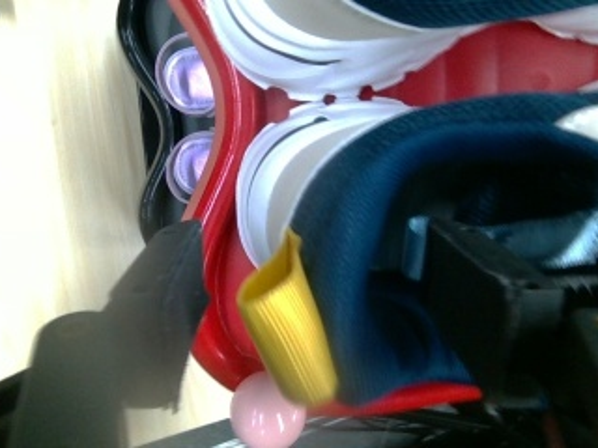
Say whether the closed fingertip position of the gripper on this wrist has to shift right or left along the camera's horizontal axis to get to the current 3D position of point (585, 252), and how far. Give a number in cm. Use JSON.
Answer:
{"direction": "right", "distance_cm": 6.8}

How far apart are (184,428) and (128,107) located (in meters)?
0.401

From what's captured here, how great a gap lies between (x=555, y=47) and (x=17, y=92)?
444 millimetres

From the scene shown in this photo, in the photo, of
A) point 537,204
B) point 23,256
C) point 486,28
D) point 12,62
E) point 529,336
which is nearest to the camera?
point 529,336

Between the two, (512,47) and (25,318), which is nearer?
(512,47)

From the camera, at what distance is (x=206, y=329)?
17.5cm

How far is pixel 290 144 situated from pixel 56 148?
35.9 cm

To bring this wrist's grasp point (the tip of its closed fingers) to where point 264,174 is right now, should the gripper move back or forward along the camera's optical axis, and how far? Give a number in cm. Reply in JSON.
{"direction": "forward", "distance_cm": 4.1}

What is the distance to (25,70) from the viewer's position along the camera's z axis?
1.259ft

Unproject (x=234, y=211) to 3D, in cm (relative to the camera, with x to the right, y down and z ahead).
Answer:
(-2.7, -0.5, 16.9)

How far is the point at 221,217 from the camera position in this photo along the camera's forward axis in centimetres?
16.7

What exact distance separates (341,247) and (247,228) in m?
0.064

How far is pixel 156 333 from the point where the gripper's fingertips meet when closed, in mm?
53

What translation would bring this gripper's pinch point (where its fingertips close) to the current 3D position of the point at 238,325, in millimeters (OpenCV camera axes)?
(-31, 40, 72)

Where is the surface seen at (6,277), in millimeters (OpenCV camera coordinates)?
(-305, 56, 406)

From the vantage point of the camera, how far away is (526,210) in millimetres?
109

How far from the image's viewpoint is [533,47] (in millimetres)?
148

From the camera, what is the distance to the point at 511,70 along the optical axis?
150 mm

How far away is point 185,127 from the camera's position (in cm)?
33.9

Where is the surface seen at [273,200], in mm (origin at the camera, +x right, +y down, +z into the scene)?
(-9, -9, 149)

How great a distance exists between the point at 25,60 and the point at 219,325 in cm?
37.2

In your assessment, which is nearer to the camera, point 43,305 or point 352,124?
point 352,124

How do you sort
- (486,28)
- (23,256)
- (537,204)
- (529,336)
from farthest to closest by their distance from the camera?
(23,256) > (486,28) > (537,204) > (529,336)

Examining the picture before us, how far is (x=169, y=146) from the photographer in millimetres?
347

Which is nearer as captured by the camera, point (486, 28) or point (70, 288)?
point (486, 28)

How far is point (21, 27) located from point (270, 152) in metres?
0.379

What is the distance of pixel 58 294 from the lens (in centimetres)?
42.9
